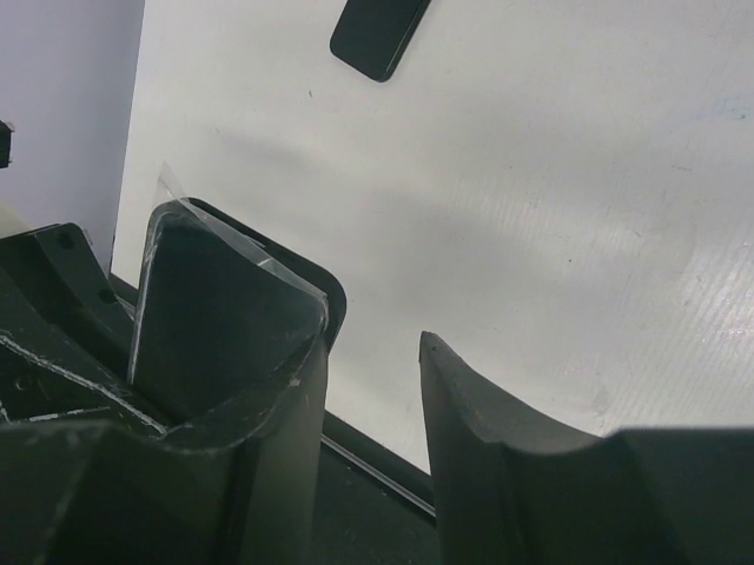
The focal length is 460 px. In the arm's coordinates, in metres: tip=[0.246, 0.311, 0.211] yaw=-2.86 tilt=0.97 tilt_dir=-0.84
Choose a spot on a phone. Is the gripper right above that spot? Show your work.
Phone: at (372, 32)
Spot straight below the gripper: (533, 303)
Gap right in the picture ≈ -0.125 m
Gap up in the picture ≈ 0.213 m
Picture right, in the arm's axes = (cos(yaw), sin(yaw)) = (cos(-2.86), sin(-2.86)) = (-0.961, -0.278)
Picture up, in the arm's axes = (-sin(yaw), cos(yaw)) = (0.278, -0.961)
Move = gap right · picture right + gap up · picture up = -0.125 · (-0.961, -0.278) + 0.213 · (0.278, -0.961) = (0.179, -0.170) m
Goal = tip + move = (0.246, 0.311) + (0.179, -0.170) = (0.425, 0.141) m
Distance to move = √(0.179² + (-0.170)²) = 0.247 m
Lined up (within 0.02 m)? 0.247 ≥ 0.02, so no
